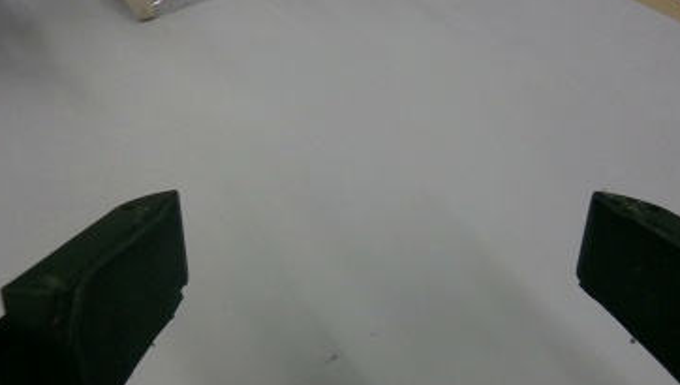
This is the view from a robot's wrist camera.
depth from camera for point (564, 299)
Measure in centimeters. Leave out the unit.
17.9
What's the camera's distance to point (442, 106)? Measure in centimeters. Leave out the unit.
24.4
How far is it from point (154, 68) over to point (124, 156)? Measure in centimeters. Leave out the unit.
7.0
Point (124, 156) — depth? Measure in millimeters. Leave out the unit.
208
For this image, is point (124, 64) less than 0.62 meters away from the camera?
yep
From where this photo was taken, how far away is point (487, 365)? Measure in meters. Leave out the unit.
0.161
